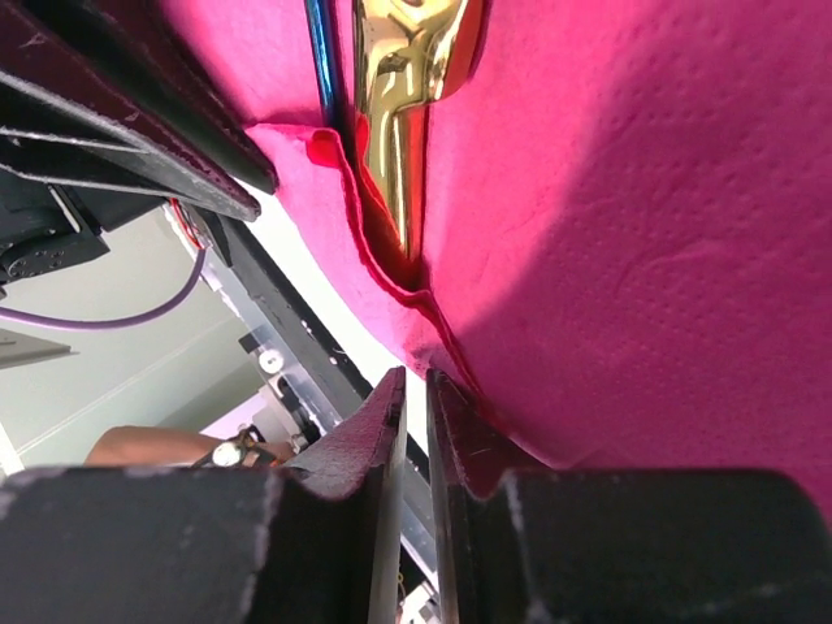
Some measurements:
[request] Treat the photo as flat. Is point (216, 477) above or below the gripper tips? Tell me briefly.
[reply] In the photo, point (216, 477) is below the gripper tips.
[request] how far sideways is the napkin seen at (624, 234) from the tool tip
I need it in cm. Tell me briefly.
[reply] I'd say 2.5 cm to the right.
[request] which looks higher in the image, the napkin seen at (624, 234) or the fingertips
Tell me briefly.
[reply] The napkin seen at (624, 234) is higher in the image.
